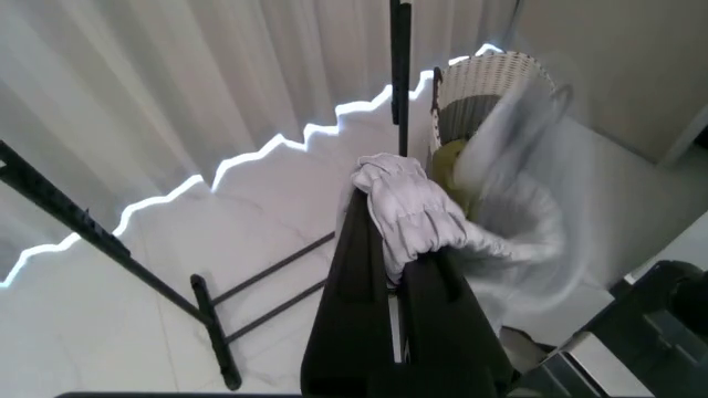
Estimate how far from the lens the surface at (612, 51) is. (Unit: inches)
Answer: 50.8 inches
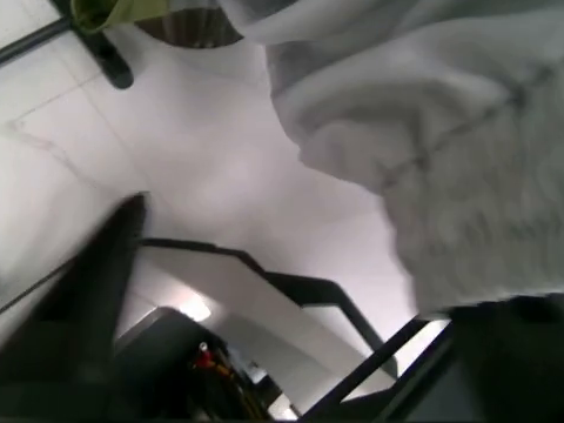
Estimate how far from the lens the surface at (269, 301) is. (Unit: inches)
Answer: 16.6 inches
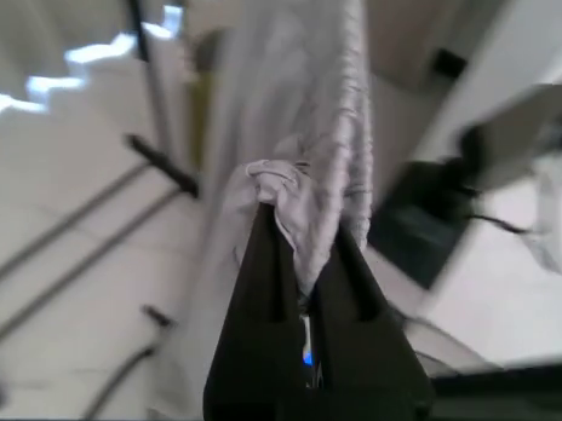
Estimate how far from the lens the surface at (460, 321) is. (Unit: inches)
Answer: 40.6 inches
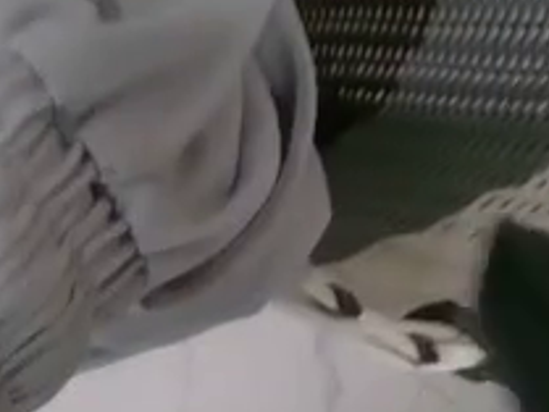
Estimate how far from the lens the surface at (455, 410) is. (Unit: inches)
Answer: 35.4 inches
